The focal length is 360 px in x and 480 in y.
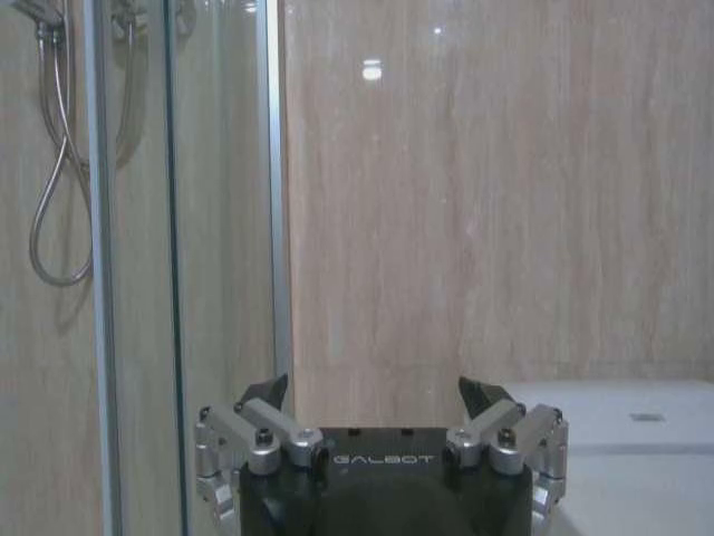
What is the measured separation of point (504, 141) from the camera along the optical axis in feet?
2.451

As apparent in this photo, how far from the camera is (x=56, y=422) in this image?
2.623 ft

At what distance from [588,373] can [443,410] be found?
1.004 ft

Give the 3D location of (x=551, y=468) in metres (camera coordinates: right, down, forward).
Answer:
(0.079, 0.059, 0.148)

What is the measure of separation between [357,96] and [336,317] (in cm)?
36.4

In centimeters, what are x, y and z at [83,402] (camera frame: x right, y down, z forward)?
(-61.6, 21.0, 79.8)

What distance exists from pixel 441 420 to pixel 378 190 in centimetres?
38.7

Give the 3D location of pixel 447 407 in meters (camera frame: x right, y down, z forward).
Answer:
(0.183, 0.207, 0.760)

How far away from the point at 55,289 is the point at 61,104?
0.305m

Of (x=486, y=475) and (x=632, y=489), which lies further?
(x=632, y=489)

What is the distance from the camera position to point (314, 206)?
0.791 m

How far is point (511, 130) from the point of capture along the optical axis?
746 mm

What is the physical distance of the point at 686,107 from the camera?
72.8 cm

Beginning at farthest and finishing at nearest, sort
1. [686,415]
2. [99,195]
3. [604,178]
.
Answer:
[604,178] > [686,415] > [99,195]

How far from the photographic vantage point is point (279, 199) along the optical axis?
0.764m

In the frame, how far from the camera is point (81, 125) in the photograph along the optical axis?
0.788 meters

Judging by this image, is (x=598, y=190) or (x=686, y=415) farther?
(x=598, y=190)

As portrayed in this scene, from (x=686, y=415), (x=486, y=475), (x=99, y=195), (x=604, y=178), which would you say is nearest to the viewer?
(x=486, y=475)

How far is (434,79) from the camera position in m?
0.770

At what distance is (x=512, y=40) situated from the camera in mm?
758

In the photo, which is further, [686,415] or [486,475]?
[686,415]

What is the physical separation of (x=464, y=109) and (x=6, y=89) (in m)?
1.030

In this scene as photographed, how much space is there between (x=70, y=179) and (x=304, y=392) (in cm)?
62.9
